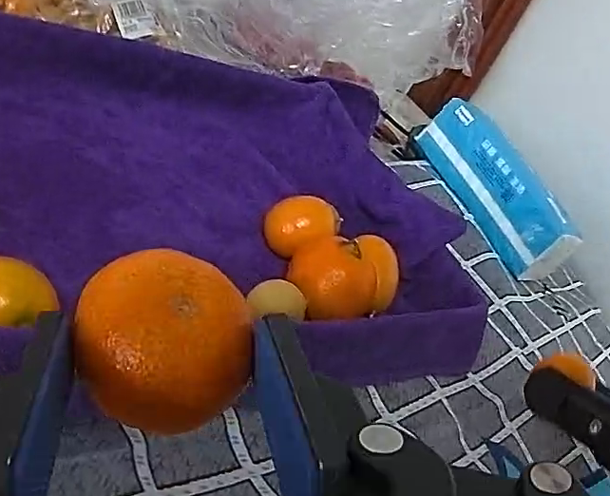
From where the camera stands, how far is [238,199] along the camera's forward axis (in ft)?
1.031

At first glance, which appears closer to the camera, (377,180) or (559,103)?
(377,180)

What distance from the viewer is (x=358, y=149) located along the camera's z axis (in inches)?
14.99

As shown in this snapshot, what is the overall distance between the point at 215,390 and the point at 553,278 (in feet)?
1.594

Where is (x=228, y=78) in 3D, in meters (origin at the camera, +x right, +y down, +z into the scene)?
(-0.047, -0.108, 0.362)

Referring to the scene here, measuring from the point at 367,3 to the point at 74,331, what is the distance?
1.166ft

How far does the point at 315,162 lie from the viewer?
0.387 m

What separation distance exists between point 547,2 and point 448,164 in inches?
13.57

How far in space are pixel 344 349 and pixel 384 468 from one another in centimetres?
16.0

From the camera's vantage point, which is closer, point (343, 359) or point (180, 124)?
point (343, 359)

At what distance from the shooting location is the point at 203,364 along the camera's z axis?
0.113m

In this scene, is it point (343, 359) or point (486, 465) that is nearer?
point (343, 359)

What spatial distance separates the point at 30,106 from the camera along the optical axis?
27.0 centimetres

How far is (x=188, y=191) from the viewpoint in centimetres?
29.5

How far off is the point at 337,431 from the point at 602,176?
644mm

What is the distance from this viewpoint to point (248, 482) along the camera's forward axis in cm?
19.9

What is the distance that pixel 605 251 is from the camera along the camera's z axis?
61.7 centimetres

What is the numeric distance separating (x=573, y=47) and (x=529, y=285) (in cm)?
34.4

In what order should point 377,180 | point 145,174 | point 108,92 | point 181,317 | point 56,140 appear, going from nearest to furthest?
1. point 181,317
2. point 56,140
3. point 145,174
4. point 108,92
5. point 377,180

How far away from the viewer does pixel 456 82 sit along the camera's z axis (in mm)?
738

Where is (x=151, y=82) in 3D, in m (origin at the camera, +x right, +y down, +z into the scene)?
(-0.090, -0.099, 0.331)

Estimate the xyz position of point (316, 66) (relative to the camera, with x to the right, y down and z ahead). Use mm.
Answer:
(13, -143, 450)

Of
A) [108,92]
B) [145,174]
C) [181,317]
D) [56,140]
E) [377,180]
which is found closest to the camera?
[181,317]
